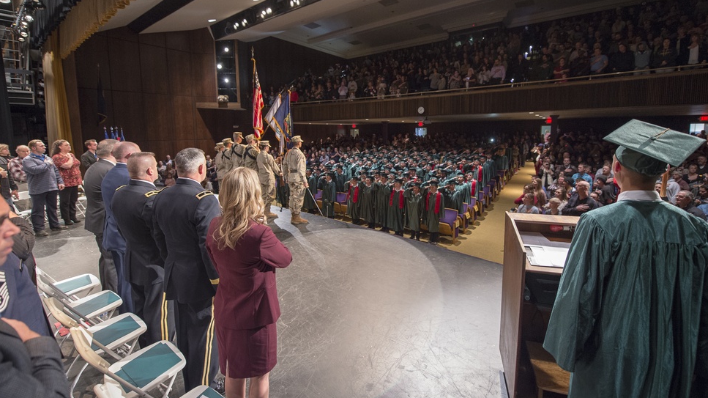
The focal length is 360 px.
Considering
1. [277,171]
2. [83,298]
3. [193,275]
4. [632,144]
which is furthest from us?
[277,171]

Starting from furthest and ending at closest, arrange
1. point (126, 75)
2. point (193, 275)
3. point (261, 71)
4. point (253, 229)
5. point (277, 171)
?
point (261, 71)
point (126, 75)
point (277, 171)
point (193, 275)
point (253, 229)

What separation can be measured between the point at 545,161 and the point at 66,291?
10588mm

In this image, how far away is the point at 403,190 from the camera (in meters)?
6.83

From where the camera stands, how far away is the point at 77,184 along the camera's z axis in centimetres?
599

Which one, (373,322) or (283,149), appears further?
(283,149)

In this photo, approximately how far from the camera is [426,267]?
4.19 metres

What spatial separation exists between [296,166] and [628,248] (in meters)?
5.71

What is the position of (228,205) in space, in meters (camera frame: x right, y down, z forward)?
(-0.59, 0.03, 1.71)

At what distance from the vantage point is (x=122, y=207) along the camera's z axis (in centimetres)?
236

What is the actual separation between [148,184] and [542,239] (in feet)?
8.35

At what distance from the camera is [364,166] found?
33.7ft

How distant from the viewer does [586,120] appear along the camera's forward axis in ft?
47.2

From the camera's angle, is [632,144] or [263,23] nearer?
[632,144]

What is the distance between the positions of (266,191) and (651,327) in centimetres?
560

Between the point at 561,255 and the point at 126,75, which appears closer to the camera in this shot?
the point at 561,255

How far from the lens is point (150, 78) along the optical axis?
1284cm

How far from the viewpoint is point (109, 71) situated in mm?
11768

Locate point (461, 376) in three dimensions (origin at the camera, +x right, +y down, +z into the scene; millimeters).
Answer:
(720, 1184, 2417)

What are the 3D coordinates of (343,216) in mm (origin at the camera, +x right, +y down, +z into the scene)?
(-248, 432, 8922)

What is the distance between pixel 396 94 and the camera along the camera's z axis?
14085 millimetres

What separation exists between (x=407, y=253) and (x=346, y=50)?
752 inches

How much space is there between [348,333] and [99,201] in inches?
98.2
